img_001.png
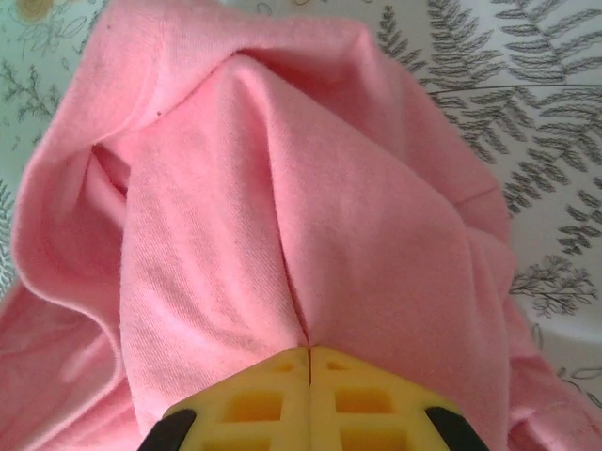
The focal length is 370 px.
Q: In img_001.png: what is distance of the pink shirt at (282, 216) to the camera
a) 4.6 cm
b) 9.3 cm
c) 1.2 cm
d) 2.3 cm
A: b
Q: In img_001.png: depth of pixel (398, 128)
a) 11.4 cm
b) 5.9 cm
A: a
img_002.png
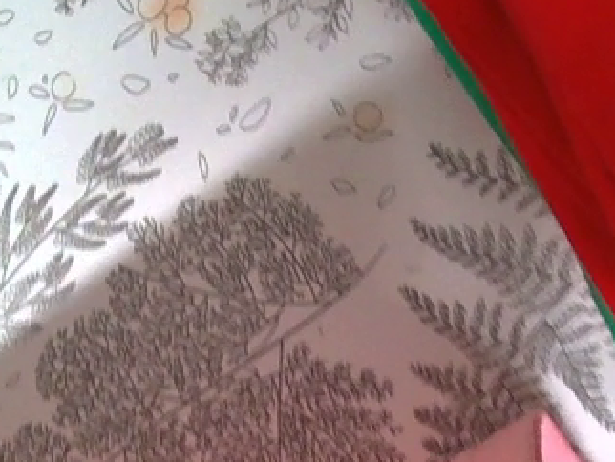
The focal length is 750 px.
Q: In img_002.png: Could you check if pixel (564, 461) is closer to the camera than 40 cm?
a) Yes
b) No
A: a
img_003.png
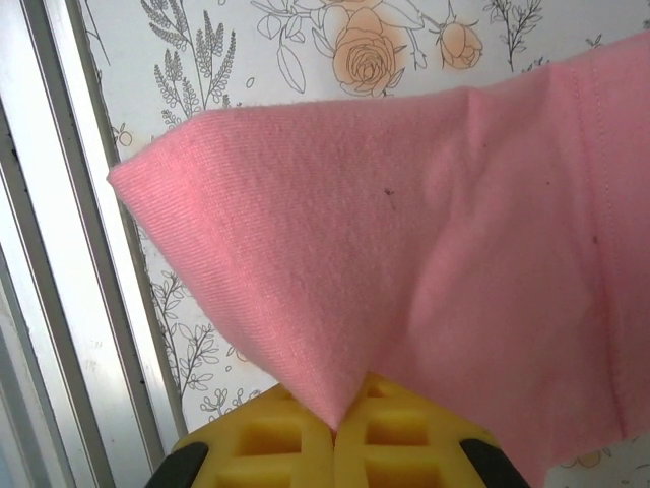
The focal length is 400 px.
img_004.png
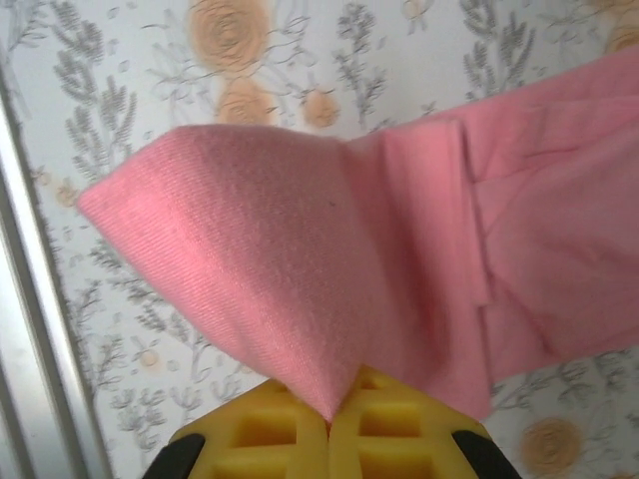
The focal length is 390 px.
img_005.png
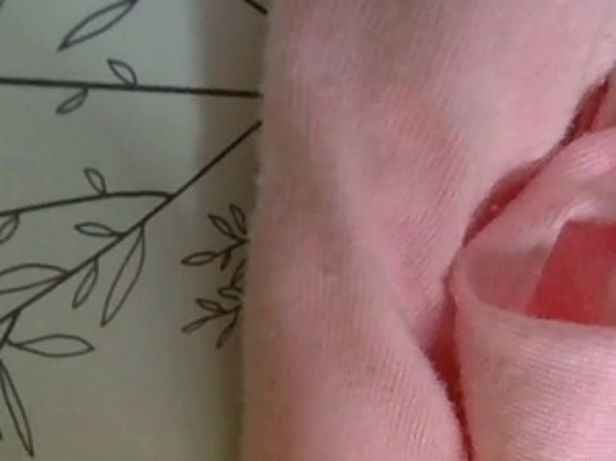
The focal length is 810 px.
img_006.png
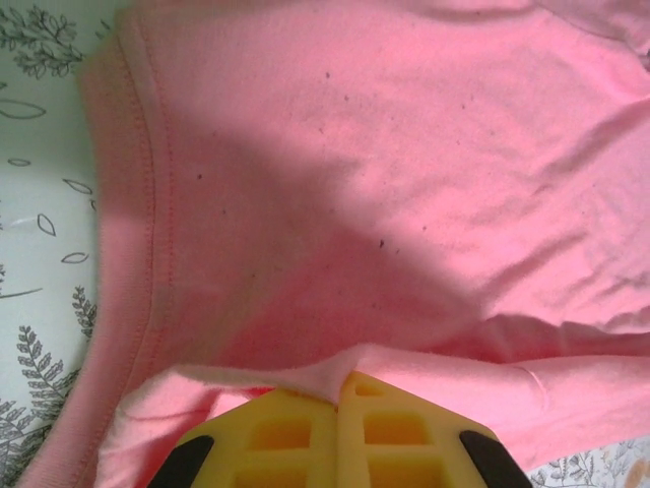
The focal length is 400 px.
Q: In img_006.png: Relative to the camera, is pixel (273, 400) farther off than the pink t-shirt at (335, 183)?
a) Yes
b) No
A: b
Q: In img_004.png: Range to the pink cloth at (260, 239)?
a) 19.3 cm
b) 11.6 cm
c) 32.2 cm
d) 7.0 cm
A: d
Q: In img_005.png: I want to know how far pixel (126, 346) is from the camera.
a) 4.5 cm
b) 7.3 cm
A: b
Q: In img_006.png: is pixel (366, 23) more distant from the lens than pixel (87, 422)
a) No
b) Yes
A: b
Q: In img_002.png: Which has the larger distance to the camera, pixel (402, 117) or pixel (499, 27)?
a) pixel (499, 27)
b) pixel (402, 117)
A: b
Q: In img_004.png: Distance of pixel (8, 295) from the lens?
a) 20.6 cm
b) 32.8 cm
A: a
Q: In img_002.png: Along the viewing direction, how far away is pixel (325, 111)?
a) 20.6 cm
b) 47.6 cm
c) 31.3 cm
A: a
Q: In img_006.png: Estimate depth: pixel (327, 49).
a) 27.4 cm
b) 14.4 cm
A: b
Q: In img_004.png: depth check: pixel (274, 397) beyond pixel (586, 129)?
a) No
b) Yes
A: a
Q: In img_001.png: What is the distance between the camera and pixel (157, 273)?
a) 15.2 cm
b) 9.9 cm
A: b
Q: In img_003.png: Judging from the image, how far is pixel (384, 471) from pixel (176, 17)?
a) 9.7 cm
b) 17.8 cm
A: b
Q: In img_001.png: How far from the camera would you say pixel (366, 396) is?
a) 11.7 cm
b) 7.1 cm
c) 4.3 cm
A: b
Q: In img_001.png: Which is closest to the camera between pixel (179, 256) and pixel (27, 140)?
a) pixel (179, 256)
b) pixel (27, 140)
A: a
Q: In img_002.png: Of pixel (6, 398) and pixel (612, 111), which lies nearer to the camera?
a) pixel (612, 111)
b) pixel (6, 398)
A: a
